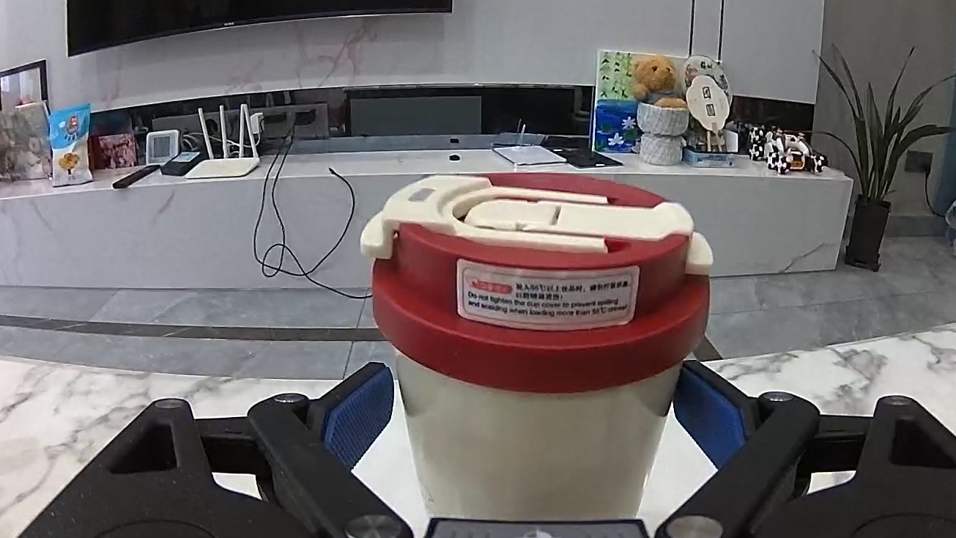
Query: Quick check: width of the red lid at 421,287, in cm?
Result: 3 cm
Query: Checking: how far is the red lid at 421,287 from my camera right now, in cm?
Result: 11 cm
